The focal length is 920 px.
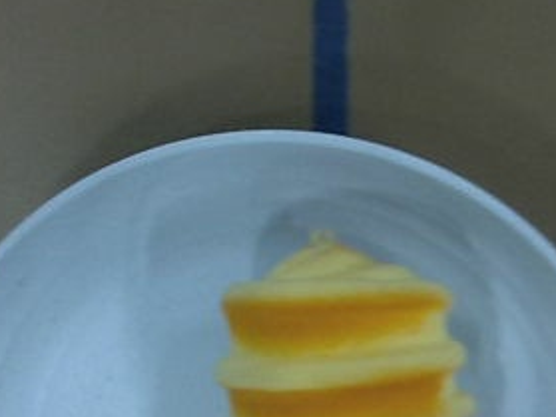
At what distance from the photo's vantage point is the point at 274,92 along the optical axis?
25.8cm

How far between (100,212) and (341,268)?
2.60 inches

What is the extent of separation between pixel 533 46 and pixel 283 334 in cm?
10.3

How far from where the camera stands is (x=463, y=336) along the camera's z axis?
10.08 inches

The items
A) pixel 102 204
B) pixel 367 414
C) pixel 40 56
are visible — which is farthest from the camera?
pixel 40 56

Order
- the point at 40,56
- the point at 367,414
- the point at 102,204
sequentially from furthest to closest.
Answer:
1. the point at 40,56
2. the point at 102,204
3. the point at 367,414

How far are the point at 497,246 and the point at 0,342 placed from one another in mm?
138

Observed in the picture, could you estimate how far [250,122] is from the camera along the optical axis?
0.260 m

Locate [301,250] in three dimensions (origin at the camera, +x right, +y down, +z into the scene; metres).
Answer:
(0.007, 0.011, 0.252)

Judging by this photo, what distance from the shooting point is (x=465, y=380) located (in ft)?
0.844

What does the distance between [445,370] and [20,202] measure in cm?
13.1

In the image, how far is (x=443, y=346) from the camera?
0.228 m

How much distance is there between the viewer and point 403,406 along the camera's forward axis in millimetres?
220

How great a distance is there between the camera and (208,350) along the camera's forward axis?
0.878 ft

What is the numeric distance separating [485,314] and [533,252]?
0.102 feet

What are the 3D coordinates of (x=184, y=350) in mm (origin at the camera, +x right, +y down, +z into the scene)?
(-27, 41, 269)

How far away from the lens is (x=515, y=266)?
0.240 meters

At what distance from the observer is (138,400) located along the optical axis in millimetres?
272

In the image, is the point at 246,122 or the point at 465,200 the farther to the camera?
the point at 246,122

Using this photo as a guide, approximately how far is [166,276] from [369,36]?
0.290 feet

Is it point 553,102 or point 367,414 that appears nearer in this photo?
point 367,414

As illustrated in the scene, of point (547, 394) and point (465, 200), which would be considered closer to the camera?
point (465, 200)

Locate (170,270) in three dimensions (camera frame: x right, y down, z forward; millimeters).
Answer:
(-30, 17, 264)
